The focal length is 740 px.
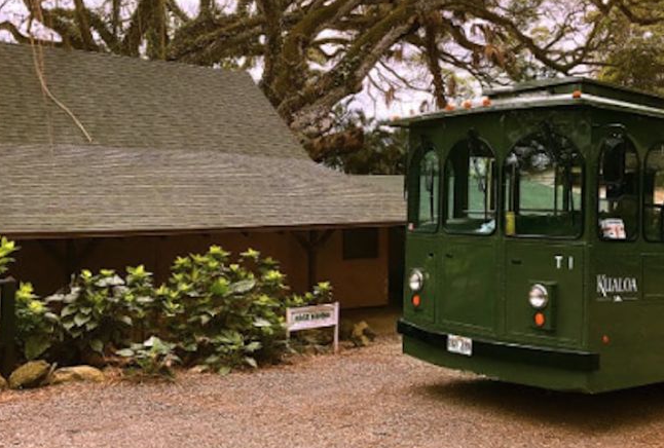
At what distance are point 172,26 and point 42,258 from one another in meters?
18.5

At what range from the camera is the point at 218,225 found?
11.7 metres

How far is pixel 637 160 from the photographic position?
21.8ft

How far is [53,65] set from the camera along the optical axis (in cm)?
1637

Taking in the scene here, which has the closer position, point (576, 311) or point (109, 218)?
point (576, 311)

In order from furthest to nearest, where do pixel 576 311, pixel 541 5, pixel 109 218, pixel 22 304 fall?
1. pixel 541 5
2. pixel 109 218
3. pixel 22 304
4. pixel 576 311

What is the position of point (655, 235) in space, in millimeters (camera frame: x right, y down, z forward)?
(2997, 110, 6777)

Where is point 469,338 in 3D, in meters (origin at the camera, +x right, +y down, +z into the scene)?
(1.33, 1.11, 7.16)

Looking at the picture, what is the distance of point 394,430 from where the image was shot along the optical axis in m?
6.66

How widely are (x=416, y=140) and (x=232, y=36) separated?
68.2ft

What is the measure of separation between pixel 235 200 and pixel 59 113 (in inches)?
178

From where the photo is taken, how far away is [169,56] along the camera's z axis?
1061 inches

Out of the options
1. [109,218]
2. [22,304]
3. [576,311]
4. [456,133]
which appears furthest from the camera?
[109,218]

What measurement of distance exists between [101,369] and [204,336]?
1300 millimetres

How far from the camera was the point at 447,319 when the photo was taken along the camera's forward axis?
294 inches

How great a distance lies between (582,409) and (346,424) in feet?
8.31

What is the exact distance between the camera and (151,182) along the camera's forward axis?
43.2ft

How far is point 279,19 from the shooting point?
25.5m

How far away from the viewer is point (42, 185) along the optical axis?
11.9 metres

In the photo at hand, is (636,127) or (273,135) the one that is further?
(273,135)

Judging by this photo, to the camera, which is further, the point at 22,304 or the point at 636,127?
the point at 22,304

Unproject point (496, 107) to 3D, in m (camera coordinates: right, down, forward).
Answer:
(1.56, -1.10, 6.97)

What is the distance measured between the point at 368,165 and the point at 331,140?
5.70m
